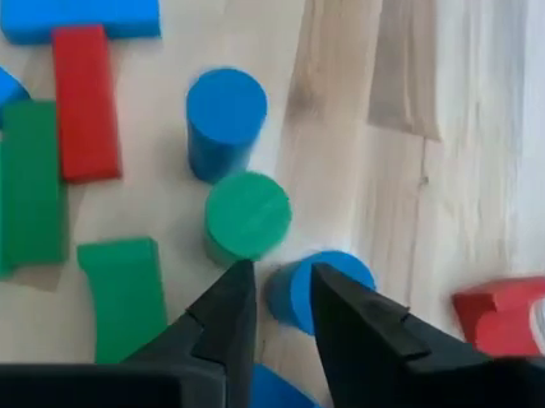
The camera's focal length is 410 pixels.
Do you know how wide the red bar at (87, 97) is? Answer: That'd be about 2.6 centimetres.
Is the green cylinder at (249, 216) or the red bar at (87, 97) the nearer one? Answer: The green cylinder is nearer the lens.
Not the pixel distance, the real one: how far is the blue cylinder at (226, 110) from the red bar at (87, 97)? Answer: Looks like 8.1 centimetres.
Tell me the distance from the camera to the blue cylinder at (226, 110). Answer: I'd estimate 14.8 centimetres.
